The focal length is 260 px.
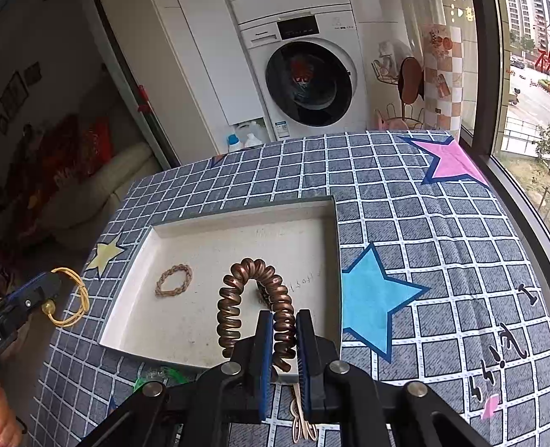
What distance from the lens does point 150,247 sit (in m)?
0.375

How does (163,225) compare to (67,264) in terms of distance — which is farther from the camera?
(67,264)

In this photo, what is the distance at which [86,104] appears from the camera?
58.03 inches

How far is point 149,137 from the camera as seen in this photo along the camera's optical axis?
4.178 ft

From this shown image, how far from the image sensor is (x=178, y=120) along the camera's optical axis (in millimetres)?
1150

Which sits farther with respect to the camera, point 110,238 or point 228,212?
point 110,238

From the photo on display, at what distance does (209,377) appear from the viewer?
2.57 inches

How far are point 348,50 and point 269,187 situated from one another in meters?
1.161

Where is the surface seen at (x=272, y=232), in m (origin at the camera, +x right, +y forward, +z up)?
(-0.003, 0.334, -0.012)

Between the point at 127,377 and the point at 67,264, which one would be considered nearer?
the point at 127,377

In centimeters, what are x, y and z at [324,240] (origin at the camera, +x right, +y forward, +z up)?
(5.9, 30.0, -2.0)

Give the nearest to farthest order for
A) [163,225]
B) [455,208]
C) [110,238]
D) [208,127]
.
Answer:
[455,208] → [163,225] → [110,238] → [208,127]

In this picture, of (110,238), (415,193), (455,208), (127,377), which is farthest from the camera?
(110,238)

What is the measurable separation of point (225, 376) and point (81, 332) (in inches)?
16.18

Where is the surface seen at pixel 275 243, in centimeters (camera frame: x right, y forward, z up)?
(0.1, 32.0, -2.5)

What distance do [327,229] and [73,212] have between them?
1469mm

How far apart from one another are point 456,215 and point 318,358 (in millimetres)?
301

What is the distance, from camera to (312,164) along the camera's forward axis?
0.436 metres

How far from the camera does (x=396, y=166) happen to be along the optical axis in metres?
0.375

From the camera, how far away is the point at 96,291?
365 mm

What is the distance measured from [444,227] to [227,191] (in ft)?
1.146

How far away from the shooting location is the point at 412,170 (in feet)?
1.172

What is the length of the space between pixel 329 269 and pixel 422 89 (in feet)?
3.705
